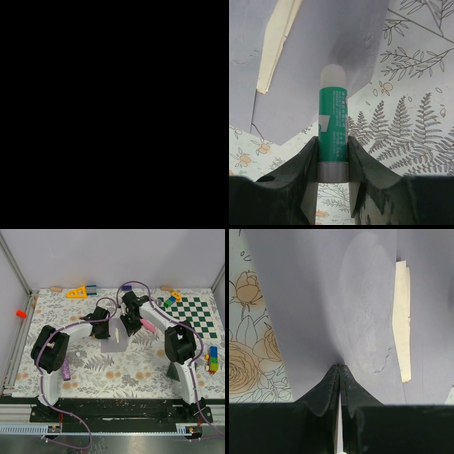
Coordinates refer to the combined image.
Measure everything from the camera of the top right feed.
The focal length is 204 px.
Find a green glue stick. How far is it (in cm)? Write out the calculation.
Position in the image: (333, 112)
Edges: (333, 64), (333, 183)
Span in pixels = 183 − 64 = 119 px
Actual span ≈ 7.7 cm
Depth = focal length × actual span / span in pixels = 204 × 7.7 / 119 = 13.2 cm
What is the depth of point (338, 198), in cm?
26.1
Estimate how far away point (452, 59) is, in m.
0.147
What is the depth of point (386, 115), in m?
0.181
